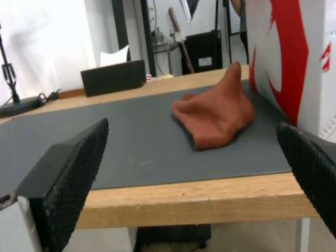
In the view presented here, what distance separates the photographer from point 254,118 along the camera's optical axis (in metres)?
0.33

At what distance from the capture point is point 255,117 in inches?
13.20

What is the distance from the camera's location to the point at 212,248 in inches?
44.66

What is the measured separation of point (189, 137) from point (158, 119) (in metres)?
0.12

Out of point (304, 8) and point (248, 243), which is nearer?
point (304, 8)

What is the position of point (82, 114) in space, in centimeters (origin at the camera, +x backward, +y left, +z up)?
(-58.1, 23.8, 2.5)

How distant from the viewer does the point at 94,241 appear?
3.815 feet

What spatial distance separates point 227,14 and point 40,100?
2.07 metres

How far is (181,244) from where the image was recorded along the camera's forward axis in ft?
3.83

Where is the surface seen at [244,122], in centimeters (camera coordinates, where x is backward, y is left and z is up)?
(-29.7, -11.2, 0.4)

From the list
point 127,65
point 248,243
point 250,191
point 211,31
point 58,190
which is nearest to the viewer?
point 58,190

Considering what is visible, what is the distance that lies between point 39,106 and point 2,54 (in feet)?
0.75

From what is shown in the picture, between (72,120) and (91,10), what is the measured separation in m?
0.52

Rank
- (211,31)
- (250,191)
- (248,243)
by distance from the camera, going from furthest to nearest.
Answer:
(211,31) → (248,243) → (250,191)

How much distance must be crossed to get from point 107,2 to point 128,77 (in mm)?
418

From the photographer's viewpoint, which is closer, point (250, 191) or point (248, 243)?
point (250, 191)

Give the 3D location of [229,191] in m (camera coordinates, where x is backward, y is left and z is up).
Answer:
(-0.201, -0.060, -0.048)

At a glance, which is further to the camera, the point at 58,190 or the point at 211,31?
the point at 211,31

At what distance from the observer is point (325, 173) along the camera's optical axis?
83 millimetres

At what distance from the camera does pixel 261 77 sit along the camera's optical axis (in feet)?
1.24

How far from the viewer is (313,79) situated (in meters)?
0.23

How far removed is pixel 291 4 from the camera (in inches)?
9.68

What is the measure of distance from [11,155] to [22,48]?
2.368 ft
